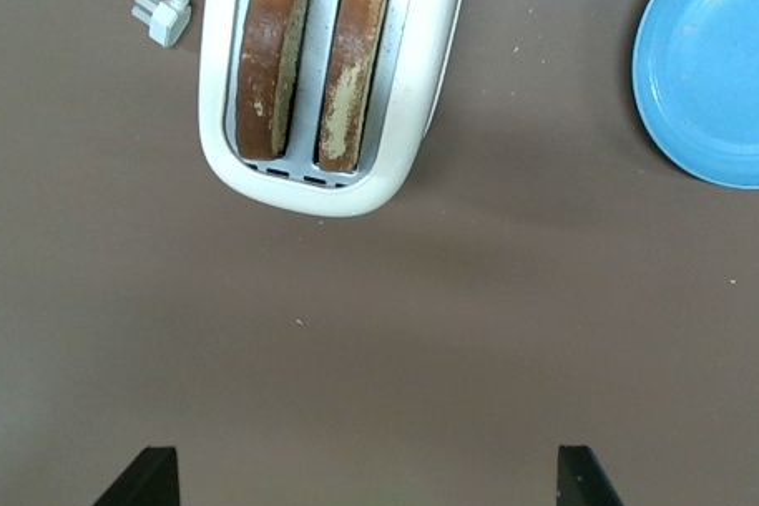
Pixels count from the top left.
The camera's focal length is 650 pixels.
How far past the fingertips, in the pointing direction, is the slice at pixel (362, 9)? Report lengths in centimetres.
14.0 centimetres.
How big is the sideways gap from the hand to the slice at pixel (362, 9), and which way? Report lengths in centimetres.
Left 1.2 centimetres.
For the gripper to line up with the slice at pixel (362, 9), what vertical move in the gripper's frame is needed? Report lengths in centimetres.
Up 14.4 centimetres.
